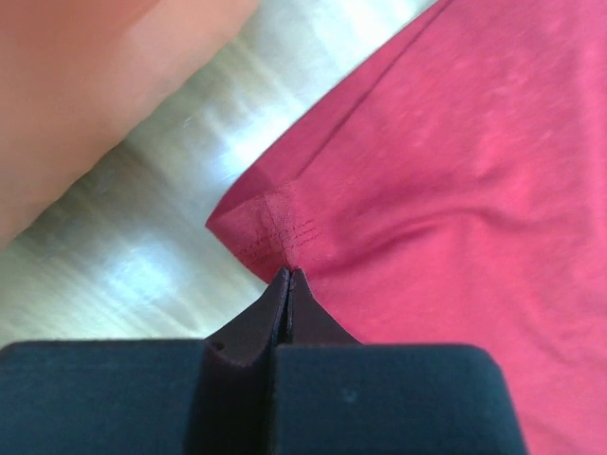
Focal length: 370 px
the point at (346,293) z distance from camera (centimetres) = 20.8
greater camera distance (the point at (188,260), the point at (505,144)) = point at (505,144)
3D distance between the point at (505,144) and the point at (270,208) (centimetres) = 14.4
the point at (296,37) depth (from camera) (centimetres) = 18.9
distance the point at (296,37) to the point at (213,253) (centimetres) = 11.9
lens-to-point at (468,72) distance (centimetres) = 20.9
